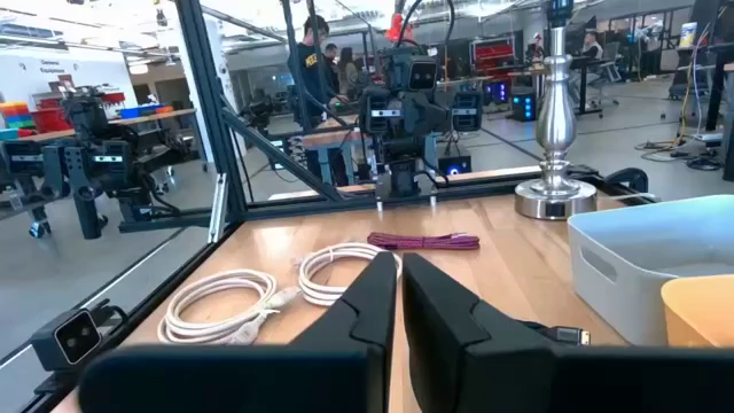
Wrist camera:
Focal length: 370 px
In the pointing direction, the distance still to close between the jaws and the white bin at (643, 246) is twenty-eight centimetres.
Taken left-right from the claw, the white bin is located thirty centimetres right.
